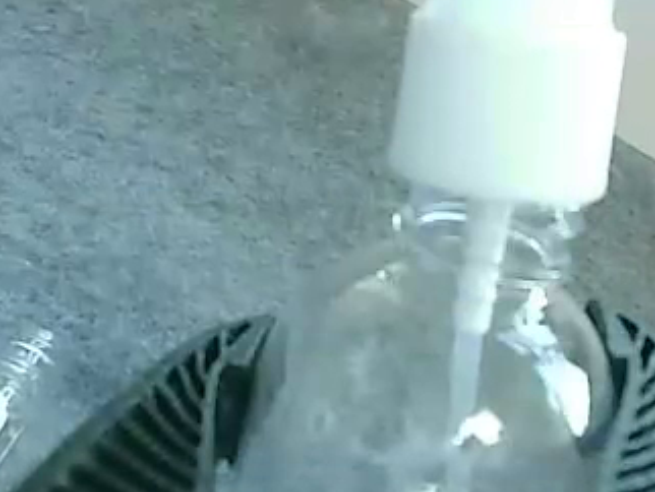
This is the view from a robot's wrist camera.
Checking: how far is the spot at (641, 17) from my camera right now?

Somewhere near 0.431m.

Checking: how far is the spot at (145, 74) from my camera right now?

Somewhere near 0.361m.

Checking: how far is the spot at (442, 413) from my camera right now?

Somewhere near 0.093m.

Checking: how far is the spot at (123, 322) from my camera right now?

Somewhere near 0.270m.

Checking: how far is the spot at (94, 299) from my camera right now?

Somewhere near 0.273m.

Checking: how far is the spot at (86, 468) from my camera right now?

Somewhere near 0.085m.

